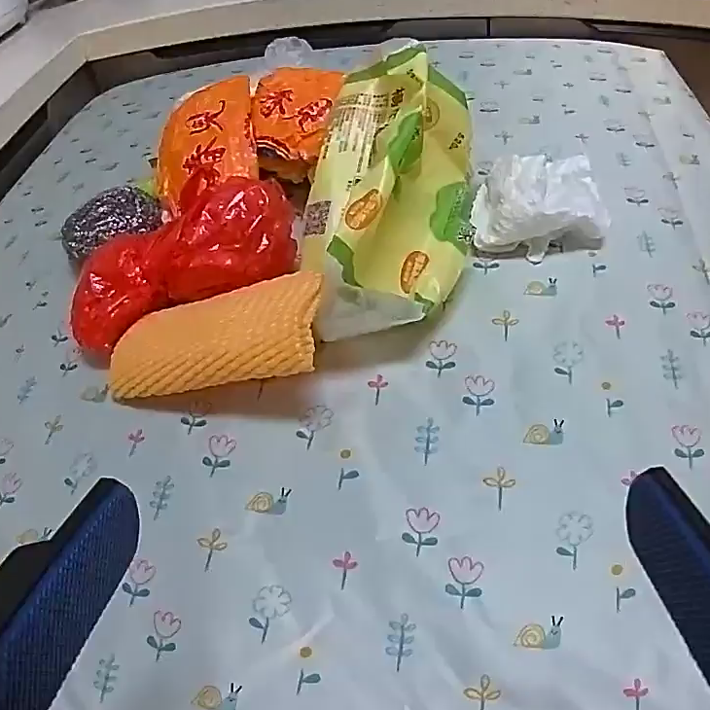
1. Teleop here, how wide is the yellow-green plastic food bag @ (x=394, y=172) so I can set the jaws? Measure in millimetres.
roughly 91 millimeters
2. From this vantage point, how far off is the red plastic bag @ (x=231, y=234)? Measure in millimetres.
I'd say 324 millimeters.
